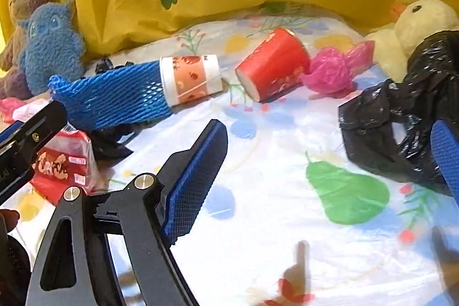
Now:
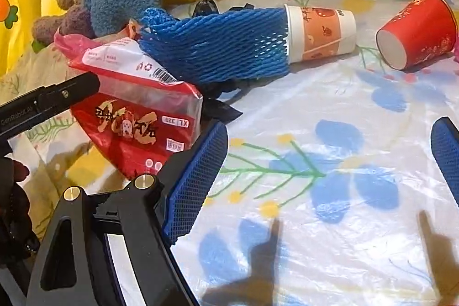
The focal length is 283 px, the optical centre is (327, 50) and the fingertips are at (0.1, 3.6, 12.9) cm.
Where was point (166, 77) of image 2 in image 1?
[68, 128]
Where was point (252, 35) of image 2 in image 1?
[132, 87]
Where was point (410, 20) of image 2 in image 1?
[259, 57]
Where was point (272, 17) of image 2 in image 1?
[147, 69]
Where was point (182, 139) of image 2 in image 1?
[83, 173]
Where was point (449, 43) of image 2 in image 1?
[303, 71]
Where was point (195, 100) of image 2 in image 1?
[86, 144]
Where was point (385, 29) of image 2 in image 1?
[239, 68]
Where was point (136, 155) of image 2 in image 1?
[57, 188]
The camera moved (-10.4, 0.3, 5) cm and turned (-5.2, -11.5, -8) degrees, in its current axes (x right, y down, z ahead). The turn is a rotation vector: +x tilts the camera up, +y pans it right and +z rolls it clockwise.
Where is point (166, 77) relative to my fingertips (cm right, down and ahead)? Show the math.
Match in image 1: (68, 128)
Lens distortion: too large to triangulate
Depth ≈ 20.8 cm
Right of the camera ≈ -13.4 cm
Down from the camera ≈ 2.3 cm
From the fingertips = (right, down, depth) − fingertips = (-13.4, 2.3, 20.8) − (0.1, 3.6, 12.9) = (-13.5, -1.3, 7.9) cm
Would the fingertips close on that exact spot? no
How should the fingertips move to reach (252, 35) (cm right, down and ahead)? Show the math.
Match in image 1: (132, 87)
Lens distortion: too large to triangulate
Depth ≈ 28.1 cm
Right of the camera ≈ -7.7 cm
Down from the camera ≈ -1.5 cm
From the fingertips = (right, down, depth) − fingertips = (-7.7, -1.5, 28.1) − (0.1, 3.6, 12.9) = (-7.8, -5.1, 15.2) cm
Would the fingertips close on that exact spot? no
